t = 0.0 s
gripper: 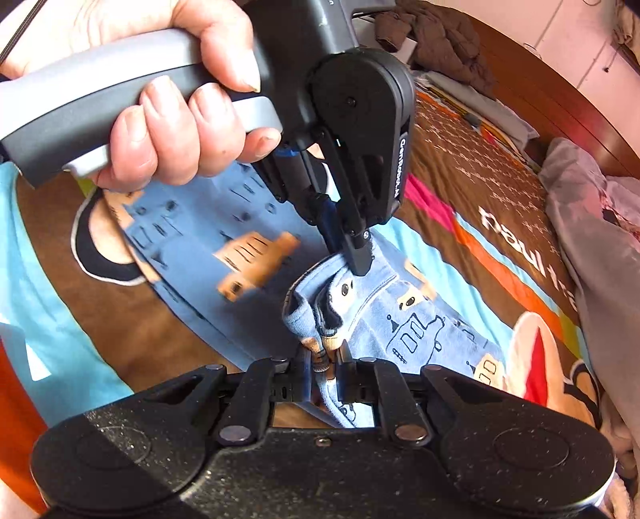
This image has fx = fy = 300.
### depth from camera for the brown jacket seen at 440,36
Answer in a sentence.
The brown jacket seen at 440,36 lies at roughly 96.7 centimetres from the camera.

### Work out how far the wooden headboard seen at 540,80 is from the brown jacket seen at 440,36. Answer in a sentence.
The distance of the wooden headboard seen at 540,80 from the brown jacket seen at 440,36 is about 67.6 centimetres.

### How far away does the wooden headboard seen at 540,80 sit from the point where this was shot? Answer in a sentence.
The wooden headboard seen at 540,80 sits 106.6 centimetres from the camera.

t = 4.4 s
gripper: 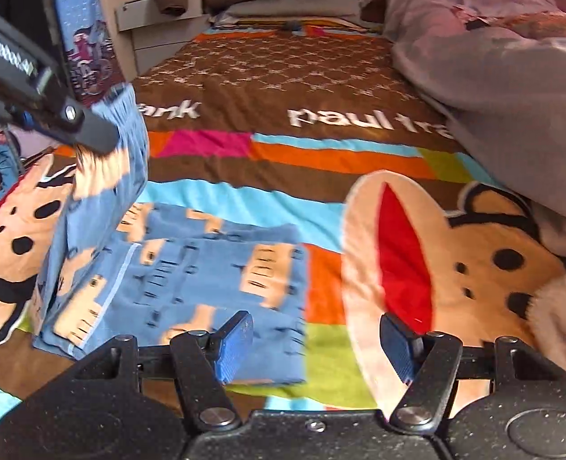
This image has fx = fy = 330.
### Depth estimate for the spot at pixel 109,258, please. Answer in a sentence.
The depth of the spot at pixel 109,258 is 31.7 centimetres.

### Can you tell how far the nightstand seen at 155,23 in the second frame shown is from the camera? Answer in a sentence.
The nightstand seen at 155,23 in the second frame shown appears at a camera distance of 121.8 centimetres.

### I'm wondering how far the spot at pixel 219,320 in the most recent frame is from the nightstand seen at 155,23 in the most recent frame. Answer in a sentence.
The segment joining the nightstand seen at 155,23 in the most recent frame and the spot at pixel 219,320 in the most recent frame has a length of 147.7 centimetres.

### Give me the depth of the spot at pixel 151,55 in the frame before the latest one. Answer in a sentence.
The scene depth at the spot at pixel 151,55 in the frame before the latest one is 7.5 centimetres.

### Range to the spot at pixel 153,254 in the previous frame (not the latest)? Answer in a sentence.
The distance between the lens and the spot at pixel 153,254 in the previous frame (not the latest) is 18.6 centimetres.

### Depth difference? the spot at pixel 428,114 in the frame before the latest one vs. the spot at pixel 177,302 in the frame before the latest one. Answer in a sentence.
The front-to-back separation from the spot at pixel 177,302 in the frame before the latest one back to the spot at pixel 428,114 in the frame before the latest one is 64.3 centimetres.

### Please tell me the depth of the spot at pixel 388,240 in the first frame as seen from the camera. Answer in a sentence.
Relative to the camera, the spot at pixel 388,240 in the first frame sits at a depth of 32.4 centimetres.

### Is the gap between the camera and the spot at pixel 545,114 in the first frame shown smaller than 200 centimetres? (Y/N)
Y

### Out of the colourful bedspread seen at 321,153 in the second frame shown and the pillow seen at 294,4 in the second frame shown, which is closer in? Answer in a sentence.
Of the colourful bedspread seen at 321,153 in the second frame shown and the pillow seen at 294,4 in the second frame shown, the shallower in depth is the colourful bedspread.

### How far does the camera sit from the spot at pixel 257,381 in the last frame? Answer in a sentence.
The estimated depth of the spot at pixel 257,381 in the last frame from the camera is 22.5 centimetres.

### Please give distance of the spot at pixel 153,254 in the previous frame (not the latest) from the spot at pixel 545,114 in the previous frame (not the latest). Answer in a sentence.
From the spot at pixel 153,254 in the previous frame (not the latest) to the spot at pixel 545,114 in the previous frame (not the latest) it is 187.9 centimetres.

